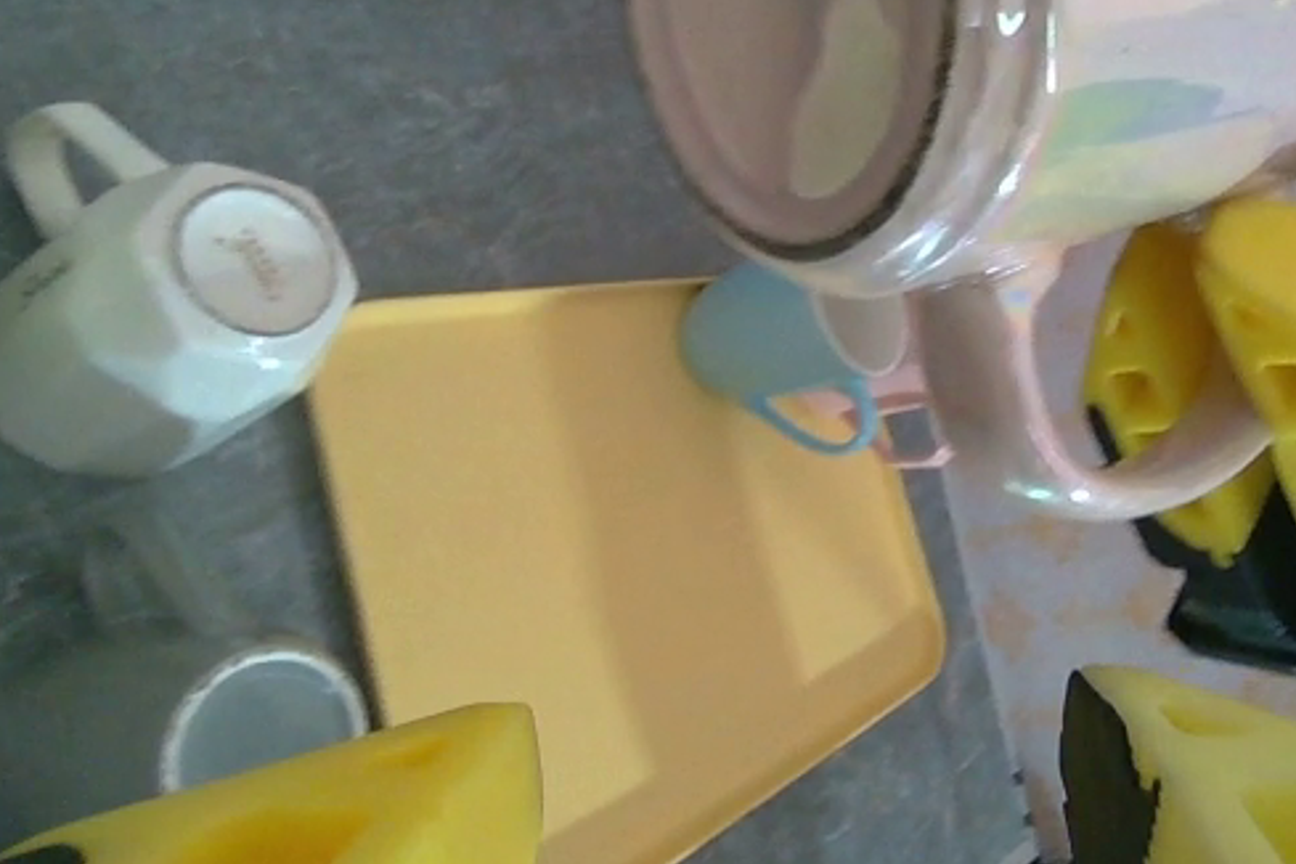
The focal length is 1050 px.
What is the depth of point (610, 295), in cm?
54.7
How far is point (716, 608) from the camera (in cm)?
54.4
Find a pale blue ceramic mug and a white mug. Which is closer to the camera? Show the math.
Pale blue ceramic mug: pixel (764, 340), depth ~ 53.5 cm
White mug: pixel (181, 306), depth ~ 27.3 cm
Compare the depths: 27.3 < 53.5
Closer to the camera: white mug
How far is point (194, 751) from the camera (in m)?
0.255
